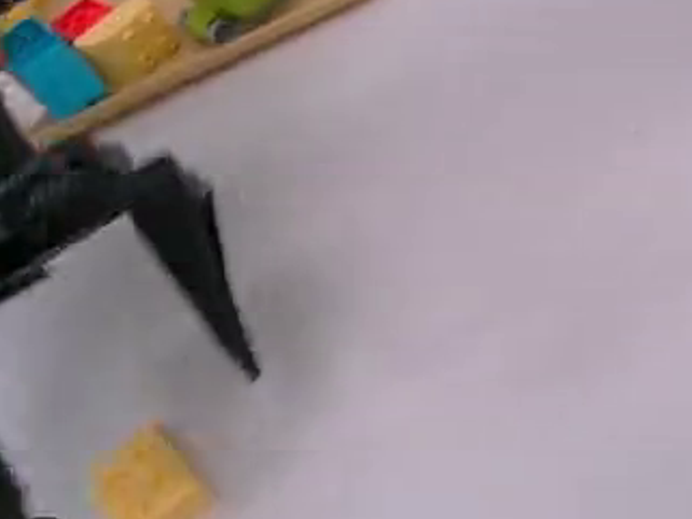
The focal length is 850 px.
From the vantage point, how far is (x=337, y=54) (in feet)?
1.581

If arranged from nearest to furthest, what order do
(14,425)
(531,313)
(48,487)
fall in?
1. (531,313)
2. (48,487)
3. (14,425)

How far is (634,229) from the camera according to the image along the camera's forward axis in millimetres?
356

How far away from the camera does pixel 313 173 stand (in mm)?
437

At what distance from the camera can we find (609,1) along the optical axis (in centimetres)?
43.9

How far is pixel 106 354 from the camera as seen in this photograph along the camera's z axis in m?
0.415

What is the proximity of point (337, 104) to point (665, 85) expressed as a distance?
172 mm

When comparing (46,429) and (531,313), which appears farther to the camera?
(46,429)

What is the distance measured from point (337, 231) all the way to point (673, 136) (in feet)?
0.541

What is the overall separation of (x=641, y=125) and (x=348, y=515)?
22.1cm

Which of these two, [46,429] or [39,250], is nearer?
[39,250]

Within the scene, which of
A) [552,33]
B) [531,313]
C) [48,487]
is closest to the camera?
[531,313]

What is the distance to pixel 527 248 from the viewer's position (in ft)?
1.214

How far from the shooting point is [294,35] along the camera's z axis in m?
0.504

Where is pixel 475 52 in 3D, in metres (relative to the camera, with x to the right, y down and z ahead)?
(0.070, -0.111, 0.449)

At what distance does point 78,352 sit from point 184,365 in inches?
2.29

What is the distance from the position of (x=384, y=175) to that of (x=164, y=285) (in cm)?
11.9

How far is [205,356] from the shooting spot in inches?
15.58

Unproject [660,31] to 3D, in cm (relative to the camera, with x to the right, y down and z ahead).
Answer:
(16.2, -11.8, 41.6)

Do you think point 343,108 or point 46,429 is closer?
point 46,429

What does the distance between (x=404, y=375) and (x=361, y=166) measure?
0.121 m

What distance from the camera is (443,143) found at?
0.421 m

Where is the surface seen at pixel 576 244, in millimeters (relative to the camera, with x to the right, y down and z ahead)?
(101, -7, 362)
